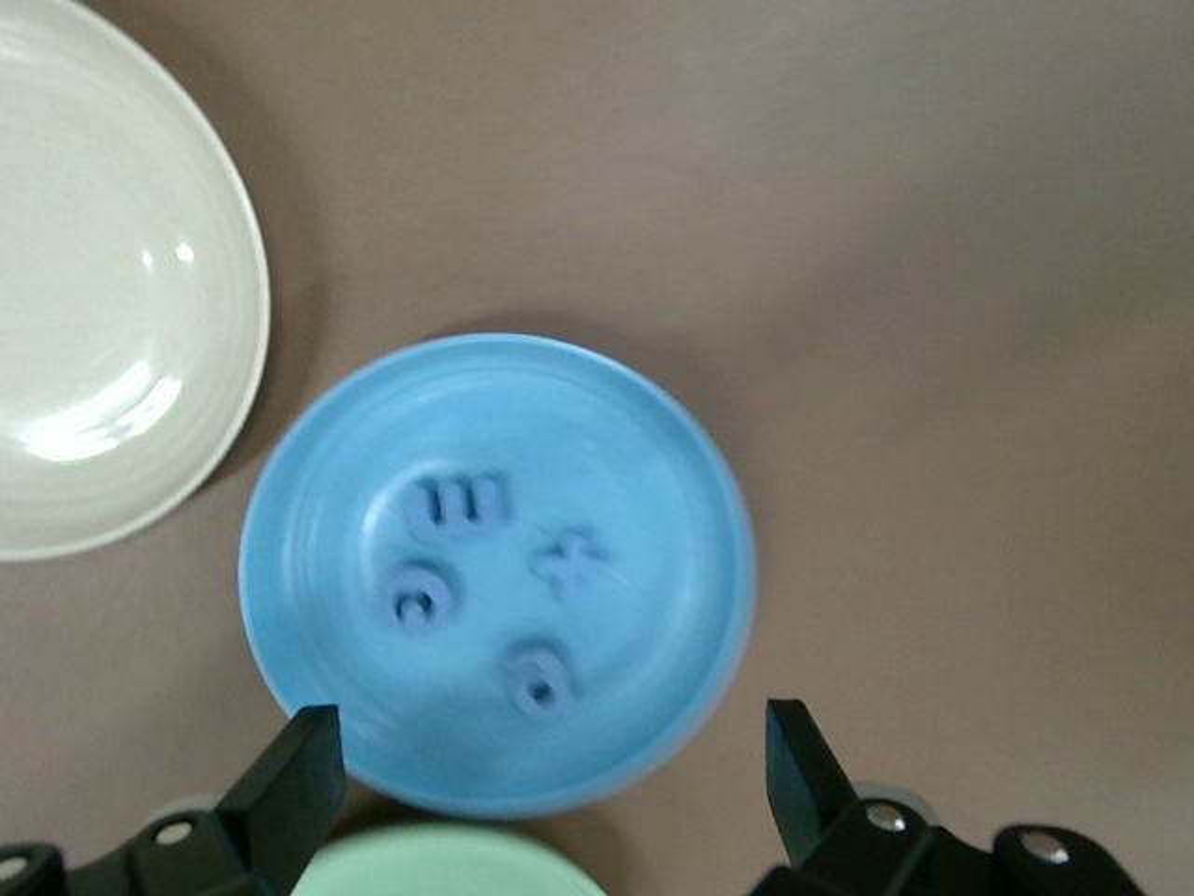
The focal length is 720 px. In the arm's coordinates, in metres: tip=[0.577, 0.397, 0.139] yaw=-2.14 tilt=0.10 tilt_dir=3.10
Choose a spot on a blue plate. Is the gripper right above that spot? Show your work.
Blue plate: at (499, 551)
Spot straight below the gripper: (555, 528)
Error right in the picture ~ -0.023 m
Error up in the picture ~ -0.010 m
Picture right, in the arm's axes = (cos(yaw), sin(yaw)) = (cos(-2.14), sin(-2.14)) = (-0.539, -0.842)
Picture up, in the arm's axes = (-sin(yaw), cos(yaw)) = (0.842, -0.539)
Move = error right * picture right + error up * picture up = -0.023 * (-0.539, -0.842) + (-0.010) * (0.842, -0.539) = (0.004, 0.025) m
Target = tip + move = (0.577, 0.397) + (0.004, 0.025) = (0.581, 0.422) m
Distance to move = sqrt(0.004**2 + 0.025**2) = 0.025 m
Lined up (within 0.02 m)? 0.025 >= 0.02, so no
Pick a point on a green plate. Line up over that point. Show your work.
Green plate: at (430, 859)
Spot straight below the gripper: (555, 528)
Error right in the picture ~ -0.059 m
Error up in the picture ~ -0.148 m
Picture right, in the arm's axes = (cos(yaw), sin(yaw)) = (cos(-2.14), sin(-2.14)) = (-0.539, -0.842)
Picture up, in the arm's axes = (-sin(yaw), cos(yaw)) = (0.842, -0.539)
Move = error right * picture right + error up * picture up = -0.059 * (-0.539, -0.842) + (-0.148) * (0.842, -0.539) = (-0.093, 0.129) m
Target = tip + move = (0.577, 0.397) + (-0.093, 0.129) = (0.484, 0.526) m
Distance to move = sqrt((-0.093)**2 + 0.129**2) = 0.159 m
Lined up before moving (within 0.02 m)? 0.159 >= 0.02, so no
